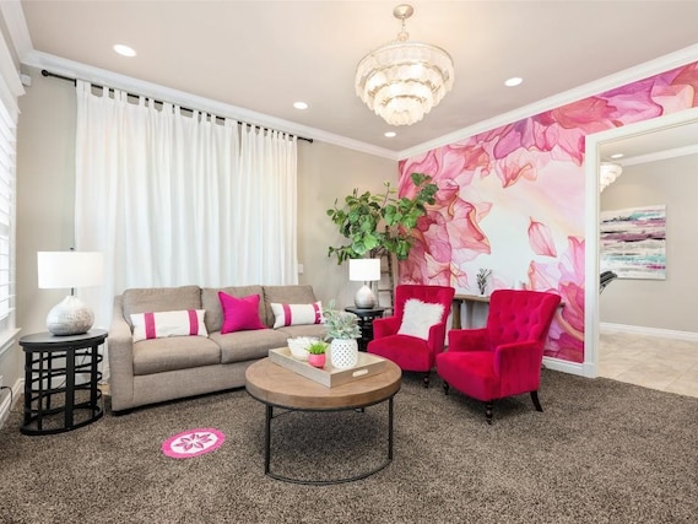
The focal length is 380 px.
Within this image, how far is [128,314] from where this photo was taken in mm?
3383

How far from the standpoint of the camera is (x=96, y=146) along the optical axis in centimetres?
351

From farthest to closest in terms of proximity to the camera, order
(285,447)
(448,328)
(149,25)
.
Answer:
(448,328) → (149,25) → (285,447)

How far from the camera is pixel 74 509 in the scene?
5.69ft

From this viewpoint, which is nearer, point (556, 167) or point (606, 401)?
point (606, 401)

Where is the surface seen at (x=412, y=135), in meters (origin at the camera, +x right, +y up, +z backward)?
(0.89, 1.75, -5.21)

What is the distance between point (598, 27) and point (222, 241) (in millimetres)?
3894

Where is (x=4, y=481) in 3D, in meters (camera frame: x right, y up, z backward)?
(-1.77, -1.13, -1.94)

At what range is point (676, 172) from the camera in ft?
18.3

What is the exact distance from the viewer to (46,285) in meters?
2.59

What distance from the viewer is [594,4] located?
256 centimetres

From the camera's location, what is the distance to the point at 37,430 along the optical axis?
249 cm

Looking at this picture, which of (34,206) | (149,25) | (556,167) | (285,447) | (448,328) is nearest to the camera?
(285,447)

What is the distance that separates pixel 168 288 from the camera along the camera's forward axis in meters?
3.64

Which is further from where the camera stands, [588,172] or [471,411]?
[588,172]

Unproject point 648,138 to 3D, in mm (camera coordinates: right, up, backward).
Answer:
(4035, 1669, -5023)

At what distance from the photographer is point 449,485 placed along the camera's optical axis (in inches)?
75.4

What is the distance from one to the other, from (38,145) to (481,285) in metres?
4.83

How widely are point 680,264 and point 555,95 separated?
12.2 ft

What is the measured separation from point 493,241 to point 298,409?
3.60 m

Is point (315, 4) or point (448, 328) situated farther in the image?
point (448, 328)

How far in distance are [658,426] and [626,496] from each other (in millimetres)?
1132

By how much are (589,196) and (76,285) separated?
455 centimetres
